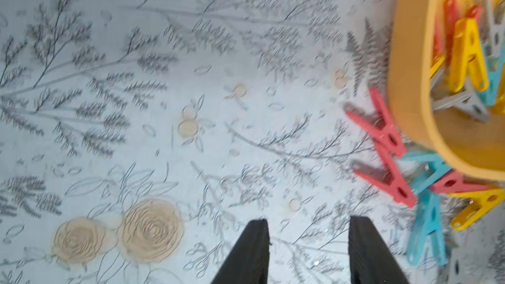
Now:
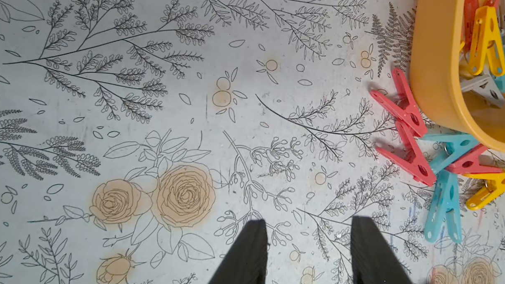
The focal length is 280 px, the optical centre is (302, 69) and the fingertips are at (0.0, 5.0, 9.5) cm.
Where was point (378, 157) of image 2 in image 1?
[356, 179]
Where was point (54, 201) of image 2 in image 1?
[14, 244]
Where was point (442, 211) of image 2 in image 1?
[425, 232]
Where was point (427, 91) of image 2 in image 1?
[402, 112]
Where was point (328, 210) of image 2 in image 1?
[303, 237]
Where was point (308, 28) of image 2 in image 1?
[278, 50]
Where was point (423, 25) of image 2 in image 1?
[399, 42]
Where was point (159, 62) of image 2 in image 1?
[120, 94]
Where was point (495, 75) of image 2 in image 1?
[478, 89]
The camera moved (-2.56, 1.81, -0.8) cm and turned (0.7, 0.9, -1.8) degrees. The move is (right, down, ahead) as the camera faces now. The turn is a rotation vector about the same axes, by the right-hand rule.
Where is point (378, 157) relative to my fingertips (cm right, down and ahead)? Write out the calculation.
Same point in image 1: (356, 179)
Lens distortion: small
Without the rotation = (356, 179) rotated by (-0.7, -0.9, 1.8) degrees = (348, 184)
Disparity in x = 348 − 378 = -30 px
Pixels from centre = 348 − 302 = 46 px
Depth = (focal length × move right − pixels from centre × move ahead) / disparity = (280 × (-2.56) − 46 × (-0.8)) / (-30) = (-716.8 − (-36.8)) / (-30) = -680 / (-30) = 22.7 cm
Right of the camera ≈ 6.1 cm
Down from the camera ≈ 6.7 cm
Offset = (right, down, depth) − fingertips = (6.1, 6.7, 22.7) − (0.0, 5.0, 9.5) = (6.1, 1.7, 13.2) cm
Between the fingers? no
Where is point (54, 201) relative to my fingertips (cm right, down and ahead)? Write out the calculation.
Same point in image 1: (14, 244)
Lens distortion: small
Without the rotation = (14, 244) rotated by (-0.7, -0.9, 1.8) degrees = (-3, 242)
Disparity in x = -3 − 54 = -57 px
Pixels from centre = -3 − 302 = -305 px
Depth = (focal length × move right − pixels from centre × move ahead) / disparity = (280 × (-2.56) − (-305) × (-0.8)) / (-57) = (-716.8 − 244) / (-57) = -960.8 / (-57) = 16.9 cm
Right of the camera ≈ -15.1 cm
Down from the camera ≈ 7.5 cm
Offset = (right, down, depth) − fingertips = (-15.1, 7.5, 16.9) − (0.0, 5.0, 9.5) = (-15.1, 2.5, 7.4) cm
Between the fingers? no
